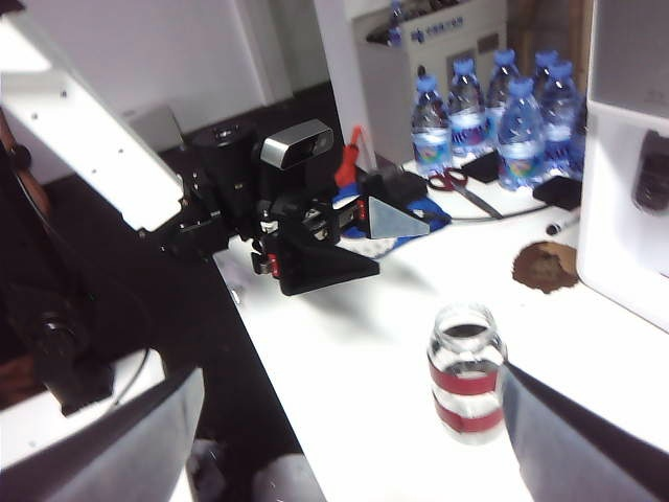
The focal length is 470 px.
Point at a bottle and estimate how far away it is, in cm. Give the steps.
Position in the image: (521, 126)
Opposite edges: (516, 79), (523, 185)
Size in the image = sqrt((523 - 516)^2 + (185 - 79)^2) = 106 px
True size: about 15.9 cm
Depth = focal length * true size / size in the image = 470 * 15.9 / 106 = 70.5 cm
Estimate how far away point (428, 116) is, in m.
0.799
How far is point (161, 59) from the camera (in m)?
3.198
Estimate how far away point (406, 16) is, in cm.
192.5
